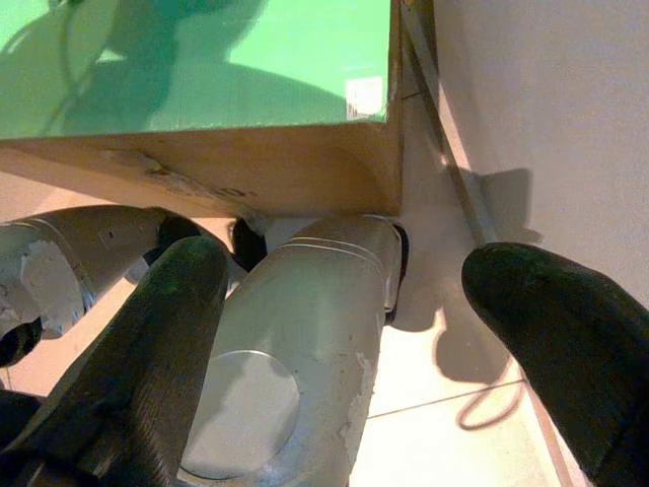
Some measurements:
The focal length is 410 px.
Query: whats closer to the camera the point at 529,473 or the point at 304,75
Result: The point at 304,75
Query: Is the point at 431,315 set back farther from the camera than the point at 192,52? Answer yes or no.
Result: Yes
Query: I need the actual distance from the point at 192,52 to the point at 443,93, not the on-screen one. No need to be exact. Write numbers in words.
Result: Sixteen inches
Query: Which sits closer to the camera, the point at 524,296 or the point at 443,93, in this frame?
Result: The point at 524,296
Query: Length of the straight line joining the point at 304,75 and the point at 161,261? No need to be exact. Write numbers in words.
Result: Nine inches
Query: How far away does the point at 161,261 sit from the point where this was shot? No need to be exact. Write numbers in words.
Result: Three inches
